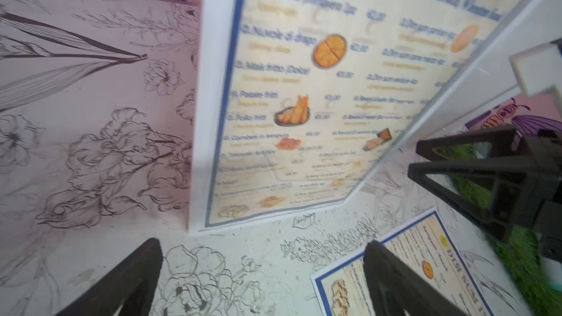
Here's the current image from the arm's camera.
1. how far is the menu at [356, 31] in front of gripper along the direction its pointing
(in cm) A rough figure will do. Format: JSON
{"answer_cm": 7}
2. Left or right of the claw is the menu at [356, 31]? Format: JSON
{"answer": "right"}
3. Camera frame question: should the TCP go up or down to point at the menu at [356, 31]? Format: JSON
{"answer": "up"}
